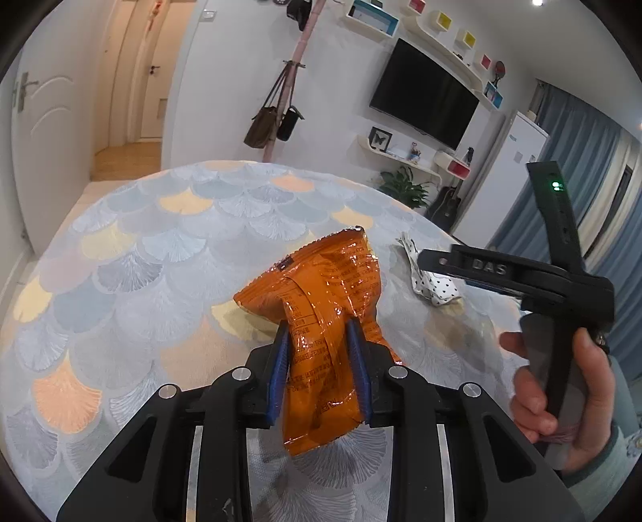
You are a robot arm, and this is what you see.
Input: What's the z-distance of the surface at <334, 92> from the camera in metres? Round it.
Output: About 1.4 m from the camera.
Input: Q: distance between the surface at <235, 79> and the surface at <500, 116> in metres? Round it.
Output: 2.7 m
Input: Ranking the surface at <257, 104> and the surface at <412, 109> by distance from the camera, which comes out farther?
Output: The surface at <412, 109> is farther.
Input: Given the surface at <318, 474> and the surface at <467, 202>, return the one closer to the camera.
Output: The surface at <318, 474>, I think.
